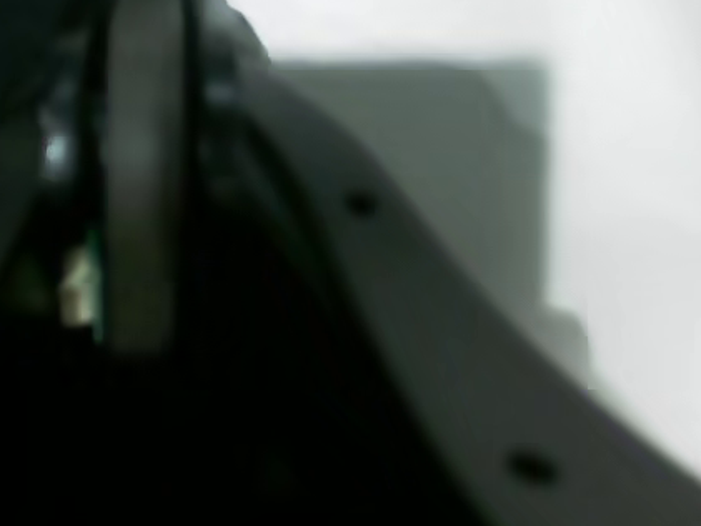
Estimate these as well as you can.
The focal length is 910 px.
Query: Let me know the depth of the spot at x=681, y=9.
[A] 0.086m
[B] 0.172m
[C] 0.692m
[D] 0.345m
Result: B
Query: Distance from the spot at x=493, y=74 to the spot at x=566, y=498?
[A] 0.085m
[B] 0.039m
[C] 0.058m
[D] 0.124m
Result: D
Query: Checking: how far is the spot at x=625, y=496 from my camera right now?
[A] 0.062m
[B] 0.030m
Result: A
